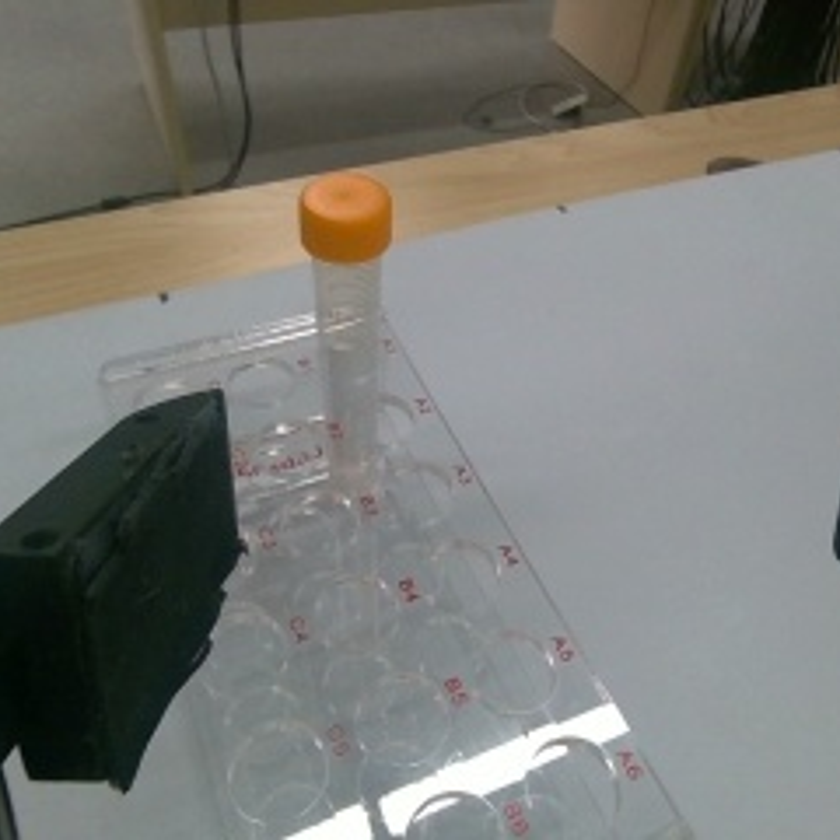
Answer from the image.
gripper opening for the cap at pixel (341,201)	1.9 cm
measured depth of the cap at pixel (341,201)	16.9 cm
